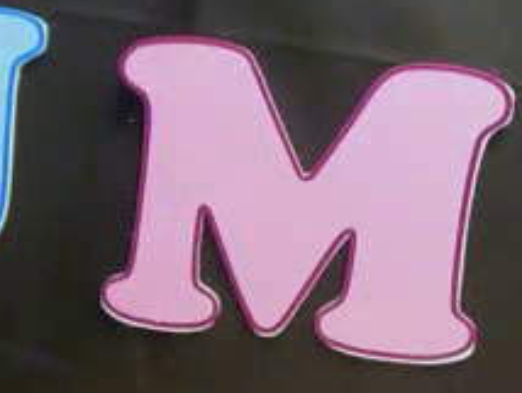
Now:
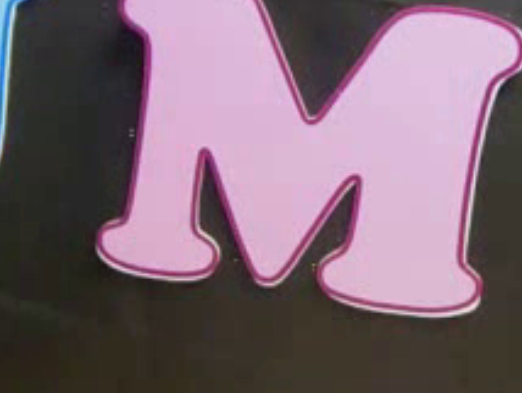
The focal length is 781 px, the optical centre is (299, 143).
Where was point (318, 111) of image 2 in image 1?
[312, 167]
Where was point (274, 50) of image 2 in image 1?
[269, 109]
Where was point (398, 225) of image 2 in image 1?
[393, 276]
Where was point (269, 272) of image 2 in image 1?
[268, 323]
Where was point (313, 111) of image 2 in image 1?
[307, 168]
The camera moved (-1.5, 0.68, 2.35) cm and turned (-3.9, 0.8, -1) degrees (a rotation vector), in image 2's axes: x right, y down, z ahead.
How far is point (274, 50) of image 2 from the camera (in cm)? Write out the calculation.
In image 1: (269, 109)
Lens distortion: too large to triangulate
Estimated depth: about 70.3 cm
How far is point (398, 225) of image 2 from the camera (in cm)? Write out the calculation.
In image 1: (393, 276)
Lens distortion: too large to triangulate
Estimated depth: about 70.8 cm
